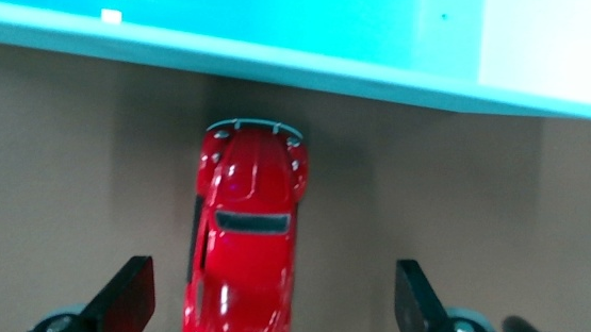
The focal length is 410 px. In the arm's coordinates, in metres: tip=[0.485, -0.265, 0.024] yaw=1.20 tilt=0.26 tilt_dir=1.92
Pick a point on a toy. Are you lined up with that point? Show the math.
Toy: at (244, 248)
Where the gripper would land: (277, 267)
Offset right in the image ≈ -0.014 m
Offset up in the image ≈ 0.008 m
Image right, in the arm's axes = (cos(yaw), sin(yaw)) = (cos(1.20), sin(1.20)) = (0.362, 0.932)
Image up, in the arm's axes = (-sin(yaw), cos(yaw)) = (-0.932, 0.362)
Move = offset right · image right + offset up · image up = -0.014 · (0.362, 0.932) + 0.008 · (-0.932, 0.362) = (-0.013, -0.010) m
Goal = tip + move = (0.485, -0.265) + (-0.013, -0.010) = (0.472, -0.275) m
Length of the move = √((-0.013)² + (-0.010)²) = 0.016 m
Lined up (within 0.02 m)? 0.016 < 0.02, so yes
